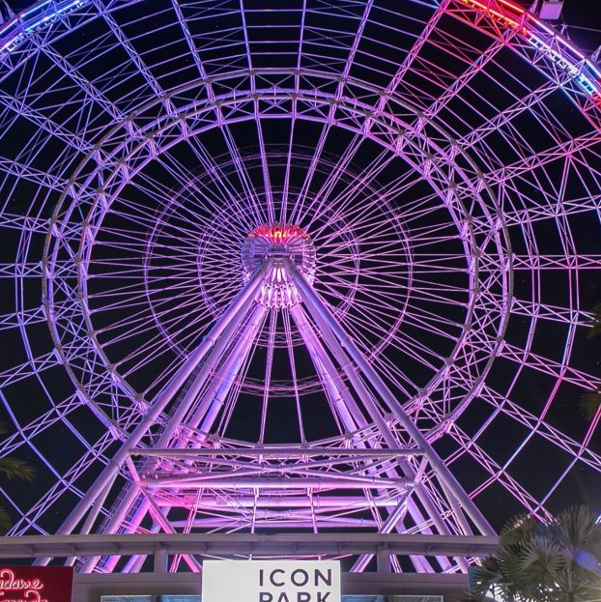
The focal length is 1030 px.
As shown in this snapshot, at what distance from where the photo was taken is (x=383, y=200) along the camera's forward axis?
2982 cm

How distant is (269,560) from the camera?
92.7ft

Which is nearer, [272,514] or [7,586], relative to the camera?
[7,586]

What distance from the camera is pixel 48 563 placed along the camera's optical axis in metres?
33.0

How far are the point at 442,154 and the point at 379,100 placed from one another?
2464 mm

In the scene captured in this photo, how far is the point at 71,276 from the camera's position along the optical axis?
29919 mm

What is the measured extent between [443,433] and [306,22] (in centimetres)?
1299

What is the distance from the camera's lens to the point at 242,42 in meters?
30.6

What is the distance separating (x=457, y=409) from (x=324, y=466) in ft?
14.8

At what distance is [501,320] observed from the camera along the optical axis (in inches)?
1215

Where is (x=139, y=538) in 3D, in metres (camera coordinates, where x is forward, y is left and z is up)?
(31.43, 4.98, -7.34)

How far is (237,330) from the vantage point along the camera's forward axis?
30.6 meters

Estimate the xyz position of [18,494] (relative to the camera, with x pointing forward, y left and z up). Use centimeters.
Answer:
(4528, 1255, -860)

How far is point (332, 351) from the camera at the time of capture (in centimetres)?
3011

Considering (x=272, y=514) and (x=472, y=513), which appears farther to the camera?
(x=272, y=514)

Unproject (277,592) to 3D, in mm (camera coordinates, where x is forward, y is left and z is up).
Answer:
(27846, 619, -7996)

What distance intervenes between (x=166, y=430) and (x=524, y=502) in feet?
34.9

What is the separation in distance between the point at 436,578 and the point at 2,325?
14878mm

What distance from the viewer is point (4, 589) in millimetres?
28575

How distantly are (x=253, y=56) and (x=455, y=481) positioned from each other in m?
13.8
